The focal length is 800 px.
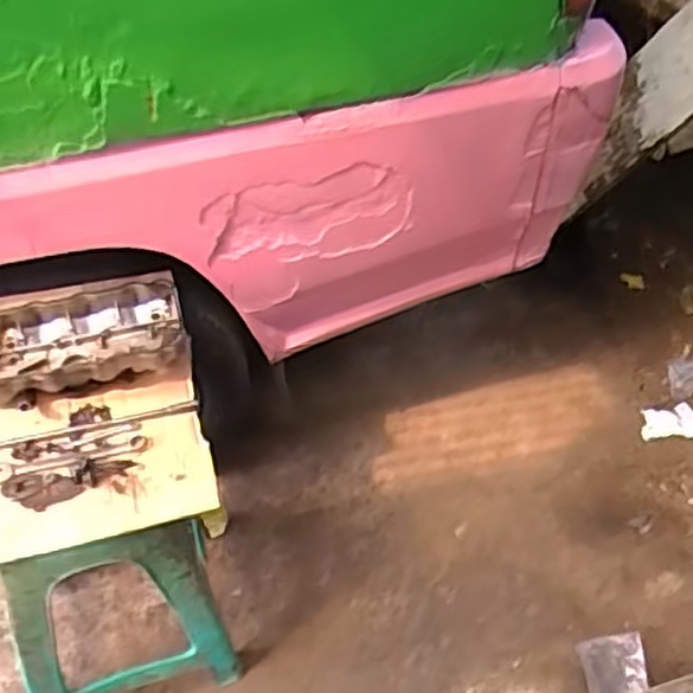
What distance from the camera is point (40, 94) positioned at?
95.7 centimetres

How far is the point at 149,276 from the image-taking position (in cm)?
119.0

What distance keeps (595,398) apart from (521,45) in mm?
906

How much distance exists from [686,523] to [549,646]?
388 mm

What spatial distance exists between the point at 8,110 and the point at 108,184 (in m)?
0.15

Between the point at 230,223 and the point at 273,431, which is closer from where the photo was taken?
the point at 230,223

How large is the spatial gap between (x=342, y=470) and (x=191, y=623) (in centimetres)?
50.2

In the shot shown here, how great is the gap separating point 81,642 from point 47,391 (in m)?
0.52

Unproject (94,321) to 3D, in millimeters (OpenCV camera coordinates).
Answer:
(-367, -35, 1177)

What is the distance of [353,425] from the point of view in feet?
5.22

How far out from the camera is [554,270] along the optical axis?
2.03 meters

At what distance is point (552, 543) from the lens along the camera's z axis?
1.49 meters

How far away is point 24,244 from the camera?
1.09 metres

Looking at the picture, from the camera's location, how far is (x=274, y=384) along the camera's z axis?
1443 mm

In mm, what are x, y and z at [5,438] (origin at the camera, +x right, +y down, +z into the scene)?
(-462, 126, 1090)

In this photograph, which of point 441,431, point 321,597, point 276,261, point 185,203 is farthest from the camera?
point 441,431

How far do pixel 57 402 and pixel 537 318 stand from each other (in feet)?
3.79

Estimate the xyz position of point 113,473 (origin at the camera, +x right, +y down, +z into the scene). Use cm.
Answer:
(-30.6, 16.7, 105.3)

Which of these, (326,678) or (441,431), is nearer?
(326,678)

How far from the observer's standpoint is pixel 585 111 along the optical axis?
3.888 feet

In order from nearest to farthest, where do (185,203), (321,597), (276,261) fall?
(185,203)
(276,261)
(321,597)

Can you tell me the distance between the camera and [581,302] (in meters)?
1.95

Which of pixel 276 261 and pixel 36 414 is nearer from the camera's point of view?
pixel 36 414
